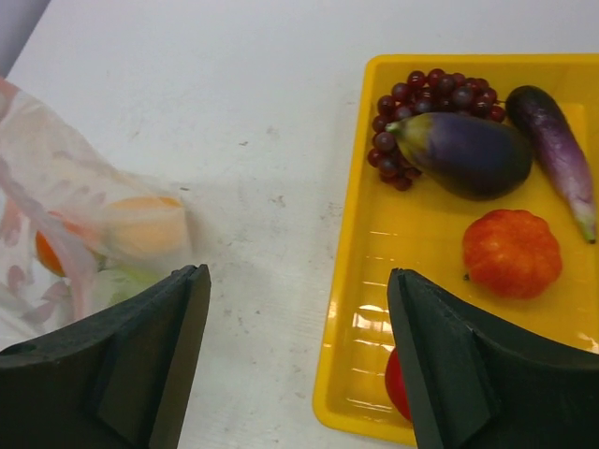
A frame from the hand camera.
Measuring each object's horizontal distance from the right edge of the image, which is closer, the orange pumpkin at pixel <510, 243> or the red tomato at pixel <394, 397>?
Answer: The orange pumpkin
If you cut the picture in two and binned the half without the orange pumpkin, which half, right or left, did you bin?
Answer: Left
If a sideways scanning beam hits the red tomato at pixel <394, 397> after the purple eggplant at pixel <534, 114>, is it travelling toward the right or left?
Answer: Left
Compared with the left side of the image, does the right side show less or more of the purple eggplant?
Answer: More
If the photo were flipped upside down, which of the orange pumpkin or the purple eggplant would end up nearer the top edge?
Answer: The orange pumpkin
